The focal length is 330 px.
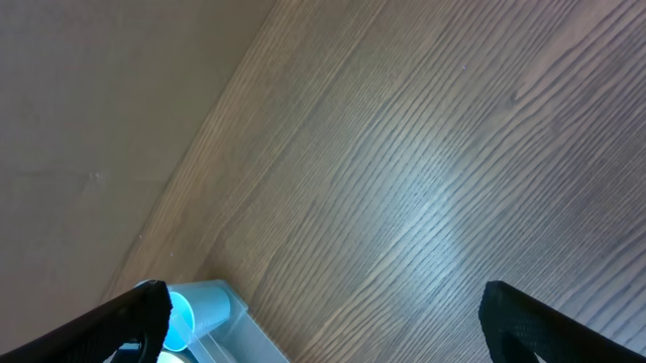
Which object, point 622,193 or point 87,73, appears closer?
point 622,193

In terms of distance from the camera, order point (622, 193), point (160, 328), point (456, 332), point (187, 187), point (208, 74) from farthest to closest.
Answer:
1. point (187, 187)
2. point (208, 74)
3. point (456, 332)
4. point (622, 193)
5. point (160, 328)

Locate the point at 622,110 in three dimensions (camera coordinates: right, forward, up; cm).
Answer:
(29.9, 32.1, 6.9)

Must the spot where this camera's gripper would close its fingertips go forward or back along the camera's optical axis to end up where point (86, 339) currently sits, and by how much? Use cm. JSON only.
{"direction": "back", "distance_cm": 3.0}

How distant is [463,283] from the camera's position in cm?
37.0

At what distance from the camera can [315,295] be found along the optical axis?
448 millimetres

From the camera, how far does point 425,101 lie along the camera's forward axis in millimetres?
403

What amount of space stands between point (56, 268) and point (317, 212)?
44.4cm

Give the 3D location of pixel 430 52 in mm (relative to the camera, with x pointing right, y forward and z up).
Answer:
(137, 405, 158)

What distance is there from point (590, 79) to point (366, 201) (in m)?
0.271

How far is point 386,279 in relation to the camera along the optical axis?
40.8cm

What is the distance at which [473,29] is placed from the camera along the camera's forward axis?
0.385 meters

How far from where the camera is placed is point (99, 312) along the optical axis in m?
0.072

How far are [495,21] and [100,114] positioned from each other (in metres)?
0.509

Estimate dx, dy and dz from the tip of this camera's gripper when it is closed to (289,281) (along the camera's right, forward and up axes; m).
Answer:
(-0.044, 0.373, -0.110)

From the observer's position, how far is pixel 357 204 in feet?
1.415

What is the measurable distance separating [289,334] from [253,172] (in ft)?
0.791

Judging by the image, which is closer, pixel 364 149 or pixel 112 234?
pixel 364 149

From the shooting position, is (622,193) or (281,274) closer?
(622,193)

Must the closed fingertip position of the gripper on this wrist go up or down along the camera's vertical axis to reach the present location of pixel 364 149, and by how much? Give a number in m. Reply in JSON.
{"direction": "up", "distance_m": 0.075}

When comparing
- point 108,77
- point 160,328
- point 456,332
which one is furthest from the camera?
point 108,77

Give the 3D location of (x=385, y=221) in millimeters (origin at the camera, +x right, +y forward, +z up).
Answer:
(82, 414, -52)

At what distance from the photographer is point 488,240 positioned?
36.3cm

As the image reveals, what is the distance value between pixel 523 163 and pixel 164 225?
0.560 m

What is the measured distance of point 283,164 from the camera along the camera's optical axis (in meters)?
0.486

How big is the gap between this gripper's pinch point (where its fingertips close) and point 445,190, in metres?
0.328

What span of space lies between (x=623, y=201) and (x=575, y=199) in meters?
0.037
